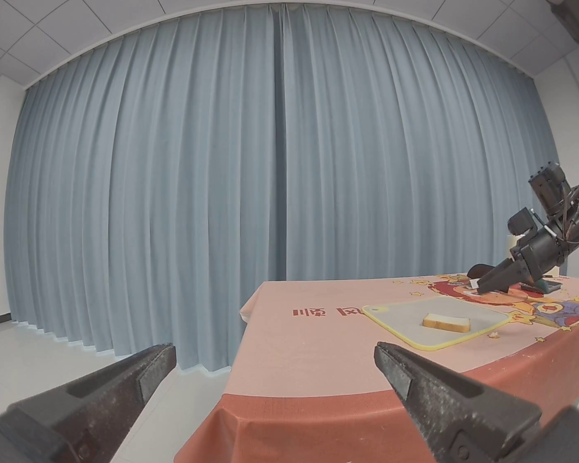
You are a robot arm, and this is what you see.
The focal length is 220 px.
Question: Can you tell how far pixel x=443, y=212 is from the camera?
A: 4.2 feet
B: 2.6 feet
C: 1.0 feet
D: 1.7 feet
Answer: A: 4.2 feet

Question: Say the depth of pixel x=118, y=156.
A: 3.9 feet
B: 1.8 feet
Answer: A: 3.9 feet

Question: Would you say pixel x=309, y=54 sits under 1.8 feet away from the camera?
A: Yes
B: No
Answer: B: No

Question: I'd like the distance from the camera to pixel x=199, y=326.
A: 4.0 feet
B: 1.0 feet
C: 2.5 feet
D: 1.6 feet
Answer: A: 4.0 feet

